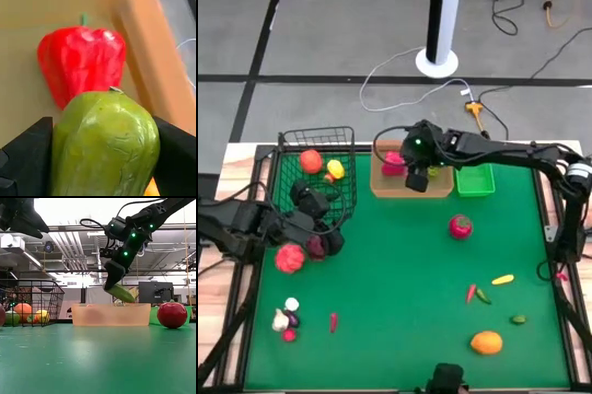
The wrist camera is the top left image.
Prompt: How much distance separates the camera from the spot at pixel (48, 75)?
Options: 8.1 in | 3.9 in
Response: 8.1 in

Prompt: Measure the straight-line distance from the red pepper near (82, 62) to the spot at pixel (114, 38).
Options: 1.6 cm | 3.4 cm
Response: 3.4 cm

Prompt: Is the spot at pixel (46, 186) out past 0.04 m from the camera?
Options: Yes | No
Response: Yes

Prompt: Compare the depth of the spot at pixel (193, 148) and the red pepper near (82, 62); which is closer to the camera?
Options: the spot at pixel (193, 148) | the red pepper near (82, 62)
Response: the spot at pixel (193, 148)

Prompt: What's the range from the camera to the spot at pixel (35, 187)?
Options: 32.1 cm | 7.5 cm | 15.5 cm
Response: 7.5 cm

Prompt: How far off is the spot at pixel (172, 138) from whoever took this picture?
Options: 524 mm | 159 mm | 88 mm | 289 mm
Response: 88 mm

